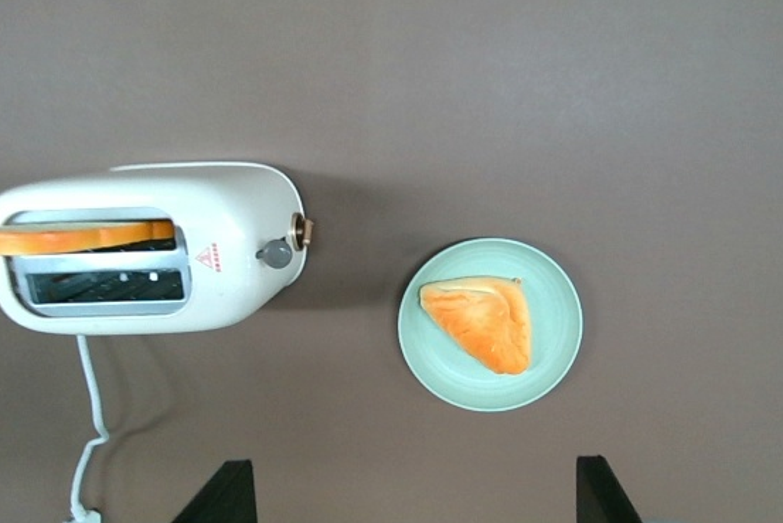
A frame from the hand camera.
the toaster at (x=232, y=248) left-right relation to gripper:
left
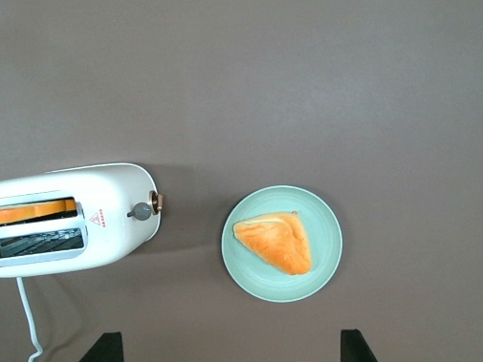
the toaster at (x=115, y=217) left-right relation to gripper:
left
